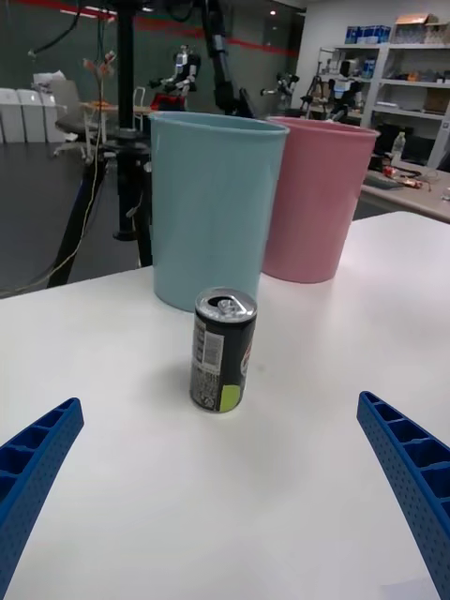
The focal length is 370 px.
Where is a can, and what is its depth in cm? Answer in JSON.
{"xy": [224, 349], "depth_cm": 29.9}
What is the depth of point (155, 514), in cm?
25.0
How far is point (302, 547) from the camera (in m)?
0.237
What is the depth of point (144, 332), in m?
0.433
